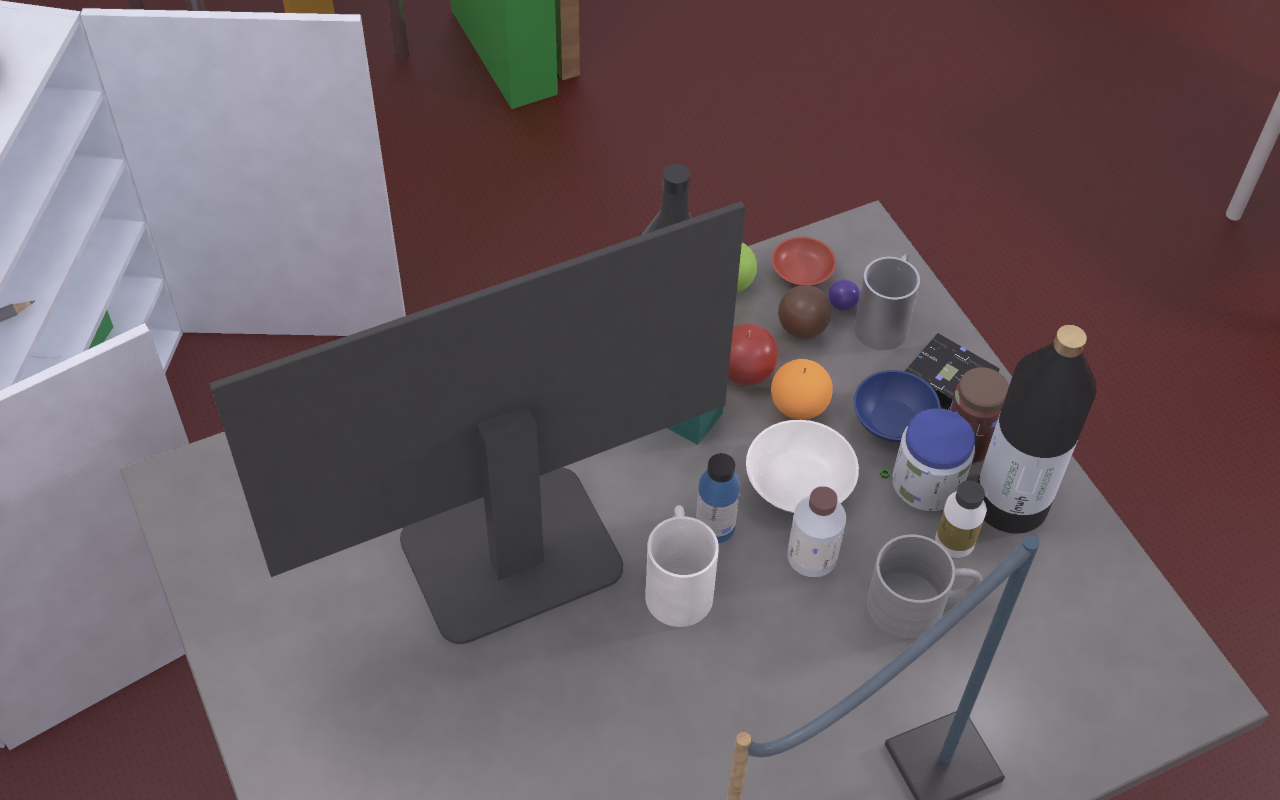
Ranking the point at column 505, row 476 and the ball at column 804, row 311 by depth, the farther comes out as the ball at column 804, row 311.
Ranking the point at column 1262, row 638 and the bottle at column 719, row 496 by depth, the farther comes out as the point at column 1262, row 638.
The straight-line distance between the point at column 6, row 477 and the jar at column 933, row 458 is 1.1 meters.
The point at column 226, row 505 appears at a camera distance of 1.9 meters.
The distance from the point at column 38, row 477 to the bottle at column 719, row 496 is 0.8 meters.
The point at column 787, row 305 lies at roughly 2.0 meters from the camera.
